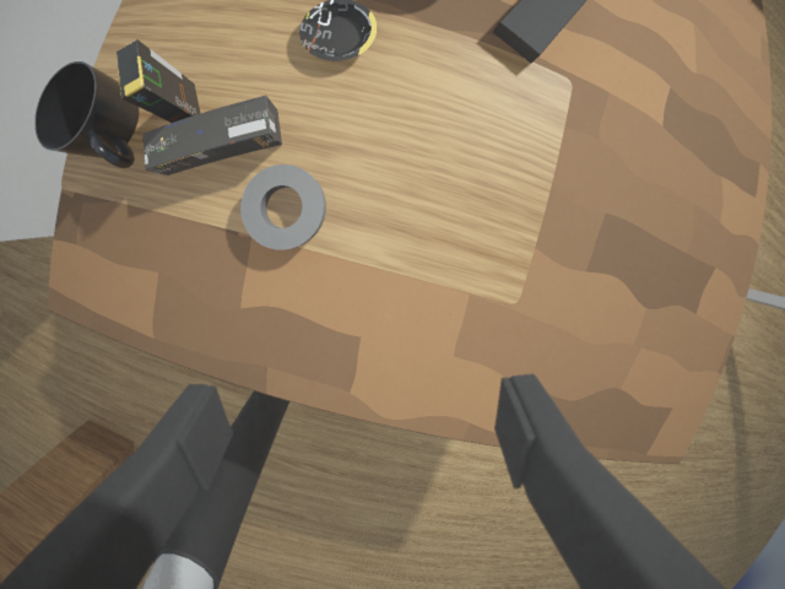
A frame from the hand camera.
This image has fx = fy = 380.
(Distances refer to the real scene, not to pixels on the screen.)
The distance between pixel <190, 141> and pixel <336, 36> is 0.144 m.
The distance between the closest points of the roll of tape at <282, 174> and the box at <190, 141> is 0.019 m.
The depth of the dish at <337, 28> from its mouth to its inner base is 0.010 m.
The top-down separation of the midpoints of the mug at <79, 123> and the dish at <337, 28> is 0.221 m.
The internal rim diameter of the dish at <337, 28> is 0.053 m.
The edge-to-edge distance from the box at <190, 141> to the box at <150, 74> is 0.005 m.
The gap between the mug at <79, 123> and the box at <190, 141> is 0.016 m.
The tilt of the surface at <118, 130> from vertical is 2 deg.
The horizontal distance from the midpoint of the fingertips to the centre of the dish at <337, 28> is 0.204 m.
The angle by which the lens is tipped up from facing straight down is 11 deg.
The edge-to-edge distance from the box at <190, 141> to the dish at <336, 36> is 0.051 m.
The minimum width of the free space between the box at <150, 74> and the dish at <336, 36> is 0.097 m.
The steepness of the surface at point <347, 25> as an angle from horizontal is 1 deg.
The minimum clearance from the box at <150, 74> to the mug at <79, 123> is 0.039 m.
